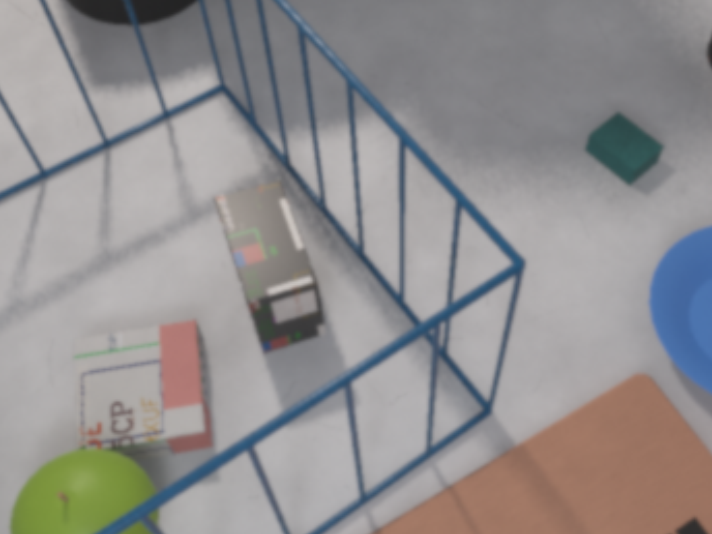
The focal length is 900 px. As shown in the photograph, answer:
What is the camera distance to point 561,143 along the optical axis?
2.232ft

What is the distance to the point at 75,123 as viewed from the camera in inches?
27.88

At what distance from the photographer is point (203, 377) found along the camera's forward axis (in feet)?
1.892

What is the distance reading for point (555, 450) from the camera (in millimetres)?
542

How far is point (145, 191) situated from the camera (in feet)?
2.206

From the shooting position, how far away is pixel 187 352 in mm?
571

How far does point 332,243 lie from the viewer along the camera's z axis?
64.2 centimetres

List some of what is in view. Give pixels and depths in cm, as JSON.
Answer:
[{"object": "box", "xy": [143, 392], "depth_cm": 55.9}]

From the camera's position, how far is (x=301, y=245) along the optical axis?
559mm
